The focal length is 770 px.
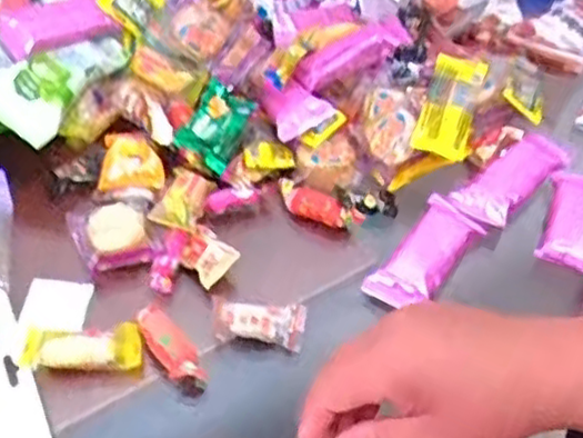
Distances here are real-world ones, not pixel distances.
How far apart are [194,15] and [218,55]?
0.036 metres

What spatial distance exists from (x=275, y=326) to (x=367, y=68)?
22.8 centimetres

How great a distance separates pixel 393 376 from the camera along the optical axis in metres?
0.381

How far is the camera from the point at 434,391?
38.0cm

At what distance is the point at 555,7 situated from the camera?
2.120ft

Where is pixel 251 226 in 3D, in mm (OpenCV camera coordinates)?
(-30, 5, 578)

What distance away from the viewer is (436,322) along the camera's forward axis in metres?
0.394

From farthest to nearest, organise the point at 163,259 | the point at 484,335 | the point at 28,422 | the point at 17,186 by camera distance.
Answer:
the point at 17,186 > the point at 163,259 > the point at 28,422 > the point at 484,335

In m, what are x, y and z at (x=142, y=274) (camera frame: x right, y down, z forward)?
(-0.101, 0.037, 0.525)

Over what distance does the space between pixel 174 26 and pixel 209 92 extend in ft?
0.210

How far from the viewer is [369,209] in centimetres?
55.1

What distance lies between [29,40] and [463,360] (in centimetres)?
38.3

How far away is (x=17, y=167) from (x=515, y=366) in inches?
15.01

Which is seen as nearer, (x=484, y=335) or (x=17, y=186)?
(x=484, y=335)

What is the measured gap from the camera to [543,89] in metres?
0.613

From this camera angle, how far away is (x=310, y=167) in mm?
562

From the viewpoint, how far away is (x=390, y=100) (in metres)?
0.587

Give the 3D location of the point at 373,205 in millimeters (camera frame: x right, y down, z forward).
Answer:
(58, -10, 548)

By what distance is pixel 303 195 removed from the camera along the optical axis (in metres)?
0.554

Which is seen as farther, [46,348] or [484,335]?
[46,348]

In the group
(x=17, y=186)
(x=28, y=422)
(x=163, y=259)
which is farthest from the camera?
(x=17, y=186)

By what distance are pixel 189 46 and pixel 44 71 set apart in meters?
0.109

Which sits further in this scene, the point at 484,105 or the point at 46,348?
the point at 484,105
